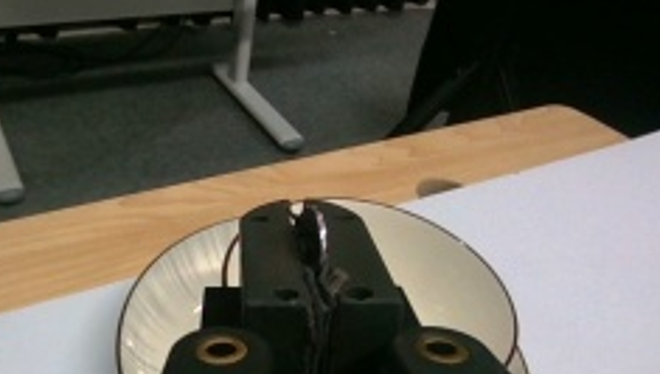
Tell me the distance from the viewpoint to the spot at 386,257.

0.281 m

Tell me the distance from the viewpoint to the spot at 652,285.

0.402 m

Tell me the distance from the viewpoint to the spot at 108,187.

1.373 m

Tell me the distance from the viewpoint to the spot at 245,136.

1.673 m

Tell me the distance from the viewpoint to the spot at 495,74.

1.422 m

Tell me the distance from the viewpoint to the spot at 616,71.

1.162 m

